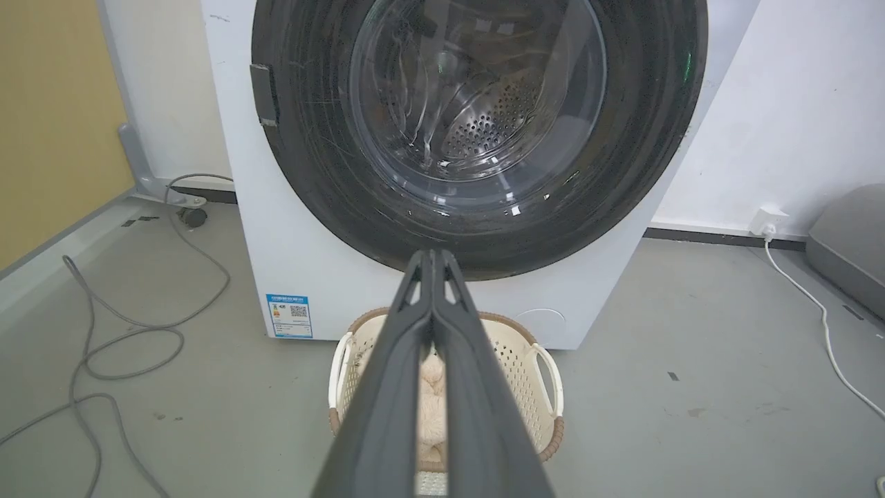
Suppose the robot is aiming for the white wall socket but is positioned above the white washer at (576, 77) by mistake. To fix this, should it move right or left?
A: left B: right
B: right
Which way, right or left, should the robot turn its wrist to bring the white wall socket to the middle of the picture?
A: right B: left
A: right
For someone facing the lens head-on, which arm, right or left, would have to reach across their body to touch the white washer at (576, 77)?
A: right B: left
A: right
